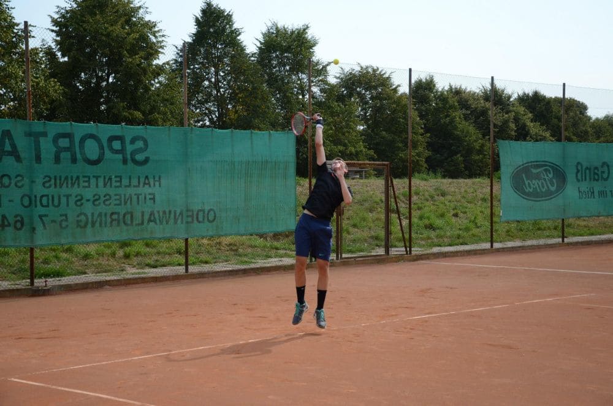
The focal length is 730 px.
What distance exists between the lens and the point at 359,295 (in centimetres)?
1031

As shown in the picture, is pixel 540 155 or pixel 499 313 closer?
pixel 499 313

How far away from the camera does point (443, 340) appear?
7062 mm

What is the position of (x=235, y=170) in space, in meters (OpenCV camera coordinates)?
(-1.29, -0.59, 13.26)

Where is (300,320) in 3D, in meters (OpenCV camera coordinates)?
(-0.07, 1.25, 7.76)

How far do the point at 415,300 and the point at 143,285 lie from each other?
15.0ft

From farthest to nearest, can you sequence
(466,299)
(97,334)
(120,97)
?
1. (120,97)
2. (466,299)
3. (97,334)

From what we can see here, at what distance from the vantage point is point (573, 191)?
61.6ft

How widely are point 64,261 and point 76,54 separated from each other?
62.1ft

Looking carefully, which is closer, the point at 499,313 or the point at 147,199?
the point at 499,313

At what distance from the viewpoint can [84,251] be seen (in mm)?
14672

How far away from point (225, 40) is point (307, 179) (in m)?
37.9

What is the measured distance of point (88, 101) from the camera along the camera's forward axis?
31.0m

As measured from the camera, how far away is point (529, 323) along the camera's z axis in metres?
8.01

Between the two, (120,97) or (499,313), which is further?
(120,97)

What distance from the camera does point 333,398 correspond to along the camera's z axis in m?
5.03

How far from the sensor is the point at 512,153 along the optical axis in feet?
57.3

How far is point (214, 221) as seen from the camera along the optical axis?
12945mm

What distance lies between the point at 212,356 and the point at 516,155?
12903 mm

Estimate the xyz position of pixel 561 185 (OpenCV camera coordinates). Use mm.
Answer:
(6471, -451, 18484)

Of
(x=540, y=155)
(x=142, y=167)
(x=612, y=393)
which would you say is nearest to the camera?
(x=612, y=393)

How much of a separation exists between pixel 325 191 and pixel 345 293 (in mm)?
3122

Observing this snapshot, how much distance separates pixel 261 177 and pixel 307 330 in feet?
20.7
